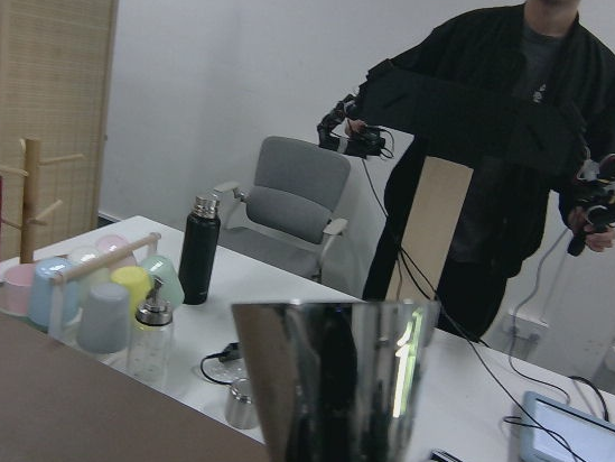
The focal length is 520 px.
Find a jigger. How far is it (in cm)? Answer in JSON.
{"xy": [335, 367], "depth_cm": 16.6}
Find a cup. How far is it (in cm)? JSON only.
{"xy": [103, 327], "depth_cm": 73.4}
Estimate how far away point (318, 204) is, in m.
2.374
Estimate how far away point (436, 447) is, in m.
0.826
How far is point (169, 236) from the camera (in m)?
1.373
